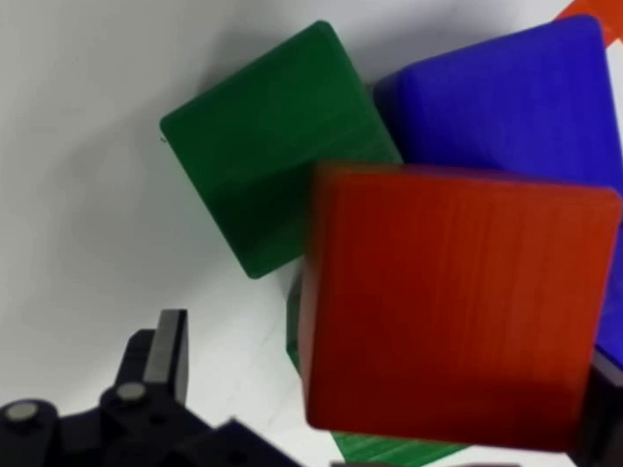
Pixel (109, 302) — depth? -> 8.3in.
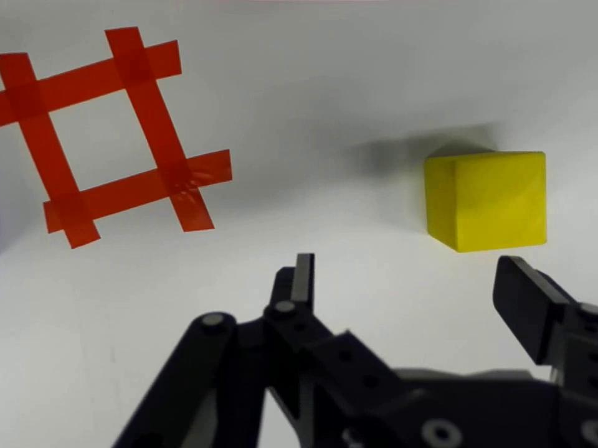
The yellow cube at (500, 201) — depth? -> 8.5in.
